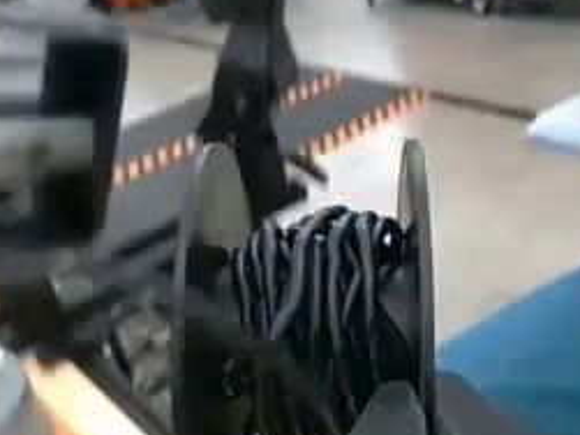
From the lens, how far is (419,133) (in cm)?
266.8

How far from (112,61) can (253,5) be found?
504 mm

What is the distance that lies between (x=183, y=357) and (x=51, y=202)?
0.076 metres

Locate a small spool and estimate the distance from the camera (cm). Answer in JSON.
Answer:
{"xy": [303, 332], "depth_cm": 12.2}

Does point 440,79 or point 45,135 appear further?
point 440,79

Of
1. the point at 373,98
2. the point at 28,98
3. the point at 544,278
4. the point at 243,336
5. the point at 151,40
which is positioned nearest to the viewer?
the point at 243,336

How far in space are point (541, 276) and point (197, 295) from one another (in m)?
1.783

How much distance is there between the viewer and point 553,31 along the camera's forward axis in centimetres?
331.0

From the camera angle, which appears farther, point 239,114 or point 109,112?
point 239,114

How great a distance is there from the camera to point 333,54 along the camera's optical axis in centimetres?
356.9

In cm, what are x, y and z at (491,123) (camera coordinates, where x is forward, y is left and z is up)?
(261.7, -71.0, 32.7)

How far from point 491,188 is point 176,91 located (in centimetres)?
175.4

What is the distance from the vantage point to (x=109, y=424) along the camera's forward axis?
528mm

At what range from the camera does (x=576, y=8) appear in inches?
130.74

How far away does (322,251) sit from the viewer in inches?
4.88

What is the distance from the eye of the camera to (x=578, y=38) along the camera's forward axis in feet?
10.385

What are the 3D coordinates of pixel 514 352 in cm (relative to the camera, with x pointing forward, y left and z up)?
(65.7, -20.4, -12.2)

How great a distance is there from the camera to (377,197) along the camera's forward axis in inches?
90.37
